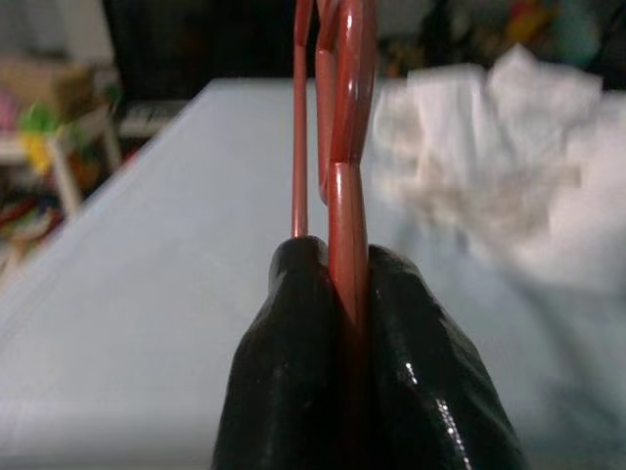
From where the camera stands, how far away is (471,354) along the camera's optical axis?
0.203 feet

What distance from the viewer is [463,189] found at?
0.32 m

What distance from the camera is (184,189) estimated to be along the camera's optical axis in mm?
391

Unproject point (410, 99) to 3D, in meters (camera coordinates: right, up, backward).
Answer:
(0.085, 0.125, -0.371)

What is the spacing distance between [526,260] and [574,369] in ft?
0.30

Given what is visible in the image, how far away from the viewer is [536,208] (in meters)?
0.29

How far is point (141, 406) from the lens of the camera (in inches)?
7.17

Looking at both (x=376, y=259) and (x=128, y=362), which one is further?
(x=128, y=362)

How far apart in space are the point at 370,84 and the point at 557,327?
0.22 metres

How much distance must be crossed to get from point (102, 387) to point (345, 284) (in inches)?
6.82

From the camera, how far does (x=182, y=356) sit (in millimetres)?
207

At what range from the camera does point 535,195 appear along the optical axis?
0.977ft

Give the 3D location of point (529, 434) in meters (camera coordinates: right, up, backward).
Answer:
(0.094, -0.089, -0.177)

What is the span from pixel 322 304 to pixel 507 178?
0.956 ft

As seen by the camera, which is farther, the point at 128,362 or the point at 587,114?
the point at 587,114

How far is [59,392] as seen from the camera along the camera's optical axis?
187mm

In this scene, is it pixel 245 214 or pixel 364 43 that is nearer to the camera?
pixel 364 43
